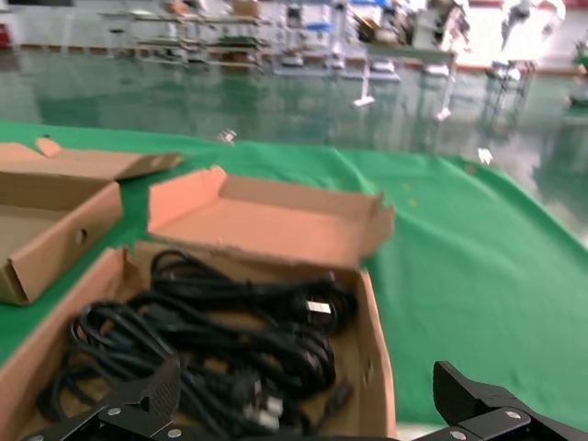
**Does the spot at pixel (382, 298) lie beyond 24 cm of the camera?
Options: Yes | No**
Yes

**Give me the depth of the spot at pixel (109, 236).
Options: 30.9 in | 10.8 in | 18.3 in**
18.3 in

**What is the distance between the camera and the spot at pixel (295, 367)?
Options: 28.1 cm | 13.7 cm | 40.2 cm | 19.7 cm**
28.1 cm

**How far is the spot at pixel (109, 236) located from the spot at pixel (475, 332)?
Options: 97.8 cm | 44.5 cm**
44.5 cm

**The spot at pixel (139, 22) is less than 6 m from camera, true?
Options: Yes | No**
Yes

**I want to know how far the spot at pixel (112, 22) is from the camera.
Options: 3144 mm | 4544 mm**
4544 mm

